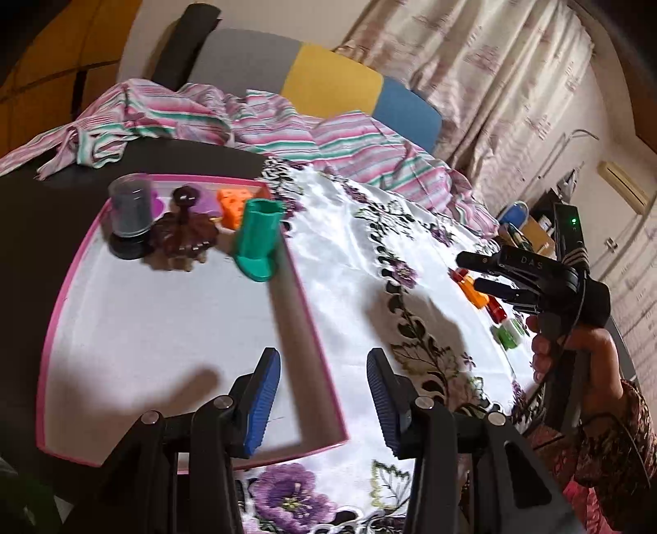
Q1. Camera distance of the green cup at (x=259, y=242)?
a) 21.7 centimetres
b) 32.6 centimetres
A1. a

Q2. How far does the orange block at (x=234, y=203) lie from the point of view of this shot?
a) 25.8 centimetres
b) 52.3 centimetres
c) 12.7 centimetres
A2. a

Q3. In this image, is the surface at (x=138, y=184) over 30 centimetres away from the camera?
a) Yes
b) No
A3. b

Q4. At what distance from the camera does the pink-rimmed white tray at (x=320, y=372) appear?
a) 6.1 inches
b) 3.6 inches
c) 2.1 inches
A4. a

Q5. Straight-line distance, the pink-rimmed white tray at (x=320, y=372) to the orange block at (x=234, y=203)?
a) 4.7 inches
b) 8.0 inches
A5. b

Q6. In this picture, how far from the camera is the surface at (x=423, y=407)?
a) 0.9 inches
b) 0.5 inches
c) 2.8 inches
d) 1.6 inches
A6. c

